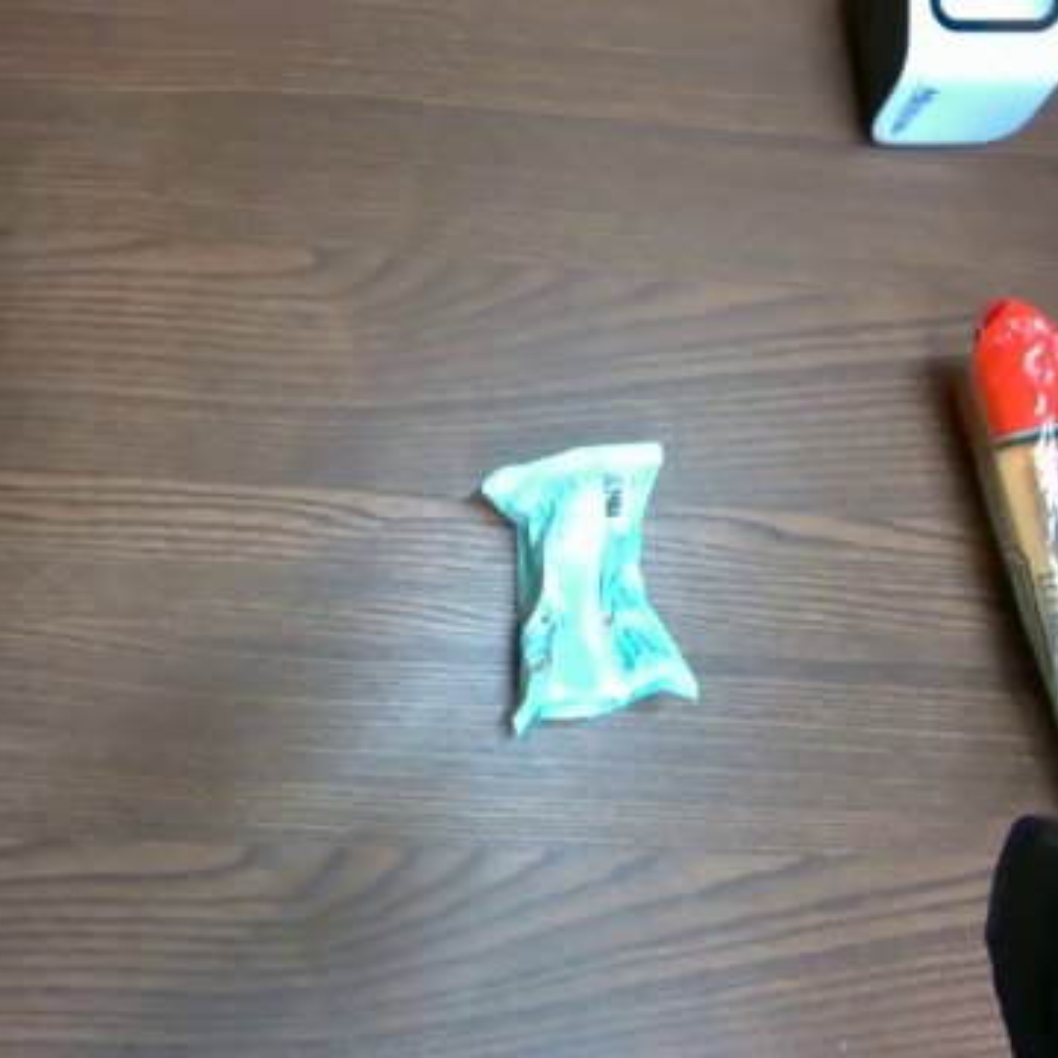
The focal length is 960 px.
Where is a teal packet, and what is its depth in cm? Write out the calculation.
Pixel: (603, 659)
Endpoints: (567, 453), (606, 711)
Size in pixels = sqrt((606 - 567)^2 + (711 - 453)^2) = 261 px
Actual size: about 12.0 cm
Depth = focal length * actual size / size in pixels = 960 * 12.0 / 261 = 44.1 cm
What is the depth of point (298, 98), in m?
0.49
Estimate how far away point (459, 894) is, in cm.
42.0
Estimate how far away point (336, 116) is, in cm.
49.2
